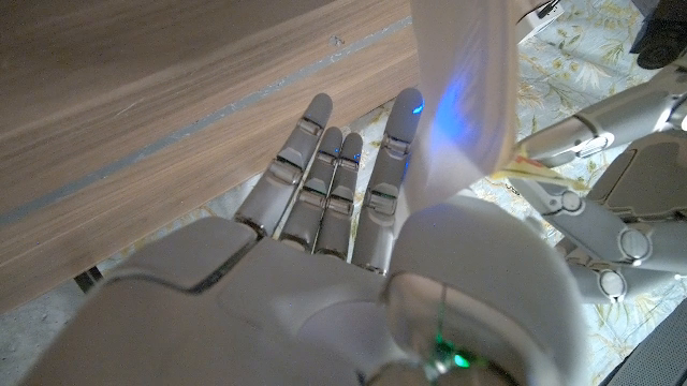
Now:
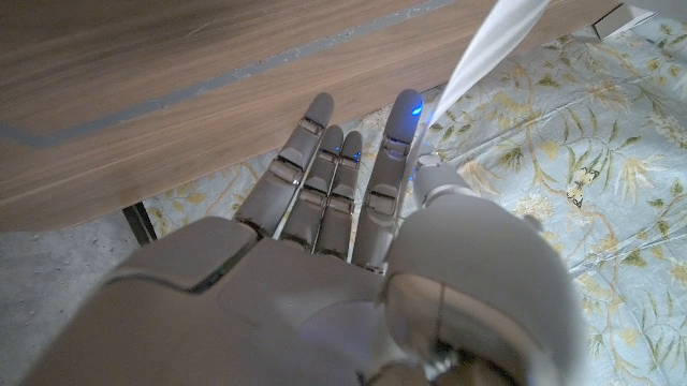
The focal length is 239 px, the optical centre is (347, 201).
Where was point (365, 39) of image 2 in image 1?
[297, 84]
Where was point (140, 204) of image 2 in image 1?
[93, 268]
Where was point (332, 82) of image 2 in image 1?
[274, 122]
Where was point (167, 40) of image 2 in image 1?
[96, 123]
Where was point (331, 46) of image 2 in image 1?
[265, 96]
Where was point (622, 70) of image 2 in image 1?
[533, 71]
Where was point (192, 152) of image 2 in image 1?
[143, 209]
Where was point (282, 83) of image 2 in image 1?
[225, 133]
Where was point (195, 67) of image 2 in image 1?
[130, 138]
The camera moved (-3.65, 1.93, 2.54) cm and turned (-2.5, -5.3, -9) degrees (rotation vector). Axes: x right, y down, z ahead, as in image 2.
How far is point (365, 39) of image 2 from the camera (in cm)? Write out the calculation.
Same point in image 1: (297, 84)
Lens distortion: small, but non-square pixels can throw off triangulation
Estimated depth ≈ 30.1 cm
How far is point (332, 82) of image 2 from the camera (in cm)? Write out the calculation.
Same point in image 1: (274, 122)
Lens distortion: small, but non-square pixels can throw off triangulation
Estimated depth ≈ 36.1 cm
